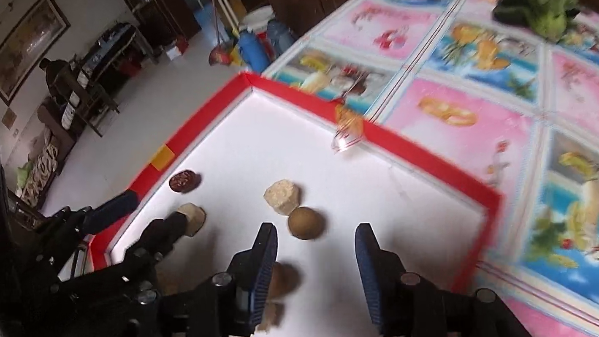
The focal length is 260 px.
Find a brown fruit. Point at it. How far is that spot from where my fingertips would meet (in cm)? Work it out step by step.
Where the fingertips would meet: pixel (317, 234), depth ≈ 12.9 cm
Brown fruit: pixel (305, 223), depth ≈ 15.4 cm
Ahead = object depth − fingertip depth = 15.4 − 12.9 = 2.5 cm
Right of the fingertips ≈ -0.7 cm
Down from the fingertips ≈ 0.0 cm
Distance = √(ahead² + right² + down²) = √(2.5² + (-0.7)² + 0.0²) = 2.6 cm
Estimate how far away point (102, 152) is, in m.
2.00
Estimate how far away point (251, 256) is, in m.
0.09
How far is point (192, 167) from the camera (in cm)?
23.3
